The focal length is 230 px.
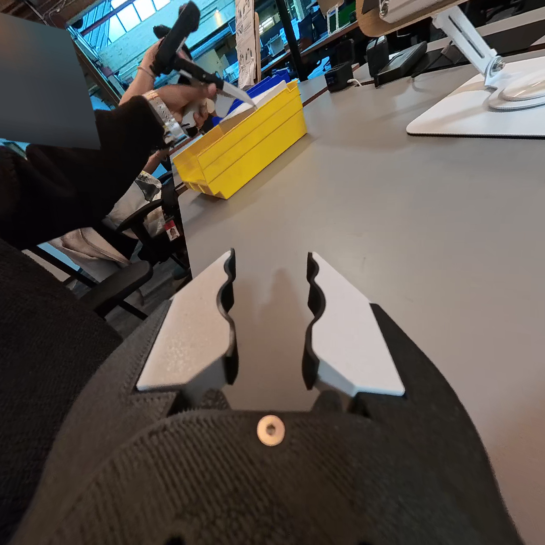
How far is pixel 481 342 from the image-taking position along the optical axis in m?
0.135

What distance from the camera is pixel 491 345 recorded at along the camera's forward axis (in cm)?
13.2

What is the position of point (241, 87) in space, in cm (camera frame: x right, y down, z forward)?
(-15.4, -93.1, 115.1)

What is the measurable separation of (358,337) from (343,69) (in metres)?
0.819

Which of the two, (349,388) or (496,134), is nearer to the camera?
(349,388)

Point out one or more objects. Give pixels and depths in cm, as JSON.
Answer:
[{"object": "grey table", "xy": [383, 221], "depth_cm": 23.8}]

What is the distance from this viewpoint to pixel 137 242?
47.52 inches

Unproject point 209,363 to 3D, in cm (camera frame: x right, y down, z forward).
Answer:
(-1.9, 2.7, 6.8)

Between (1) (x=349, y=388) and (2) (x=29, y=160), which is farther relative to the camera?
(2) (x=29, y=160)

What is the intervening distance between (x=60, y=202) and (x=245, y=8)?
119.3cm

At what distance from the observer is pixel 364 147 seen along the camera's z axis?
1.200 feet

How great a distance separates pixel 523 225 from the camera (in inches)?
6.62

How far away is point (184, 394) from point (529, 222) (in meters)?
0.247

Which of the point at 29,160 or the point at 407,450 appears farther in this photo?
the point at 29,160

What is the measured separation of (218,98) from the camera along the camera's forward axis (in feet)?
1.527

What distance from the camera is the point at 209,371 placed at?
66 millimetres

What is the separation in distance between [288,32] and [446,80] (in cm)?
137.7

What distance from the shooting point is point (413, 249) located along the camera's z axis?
0.199 metres
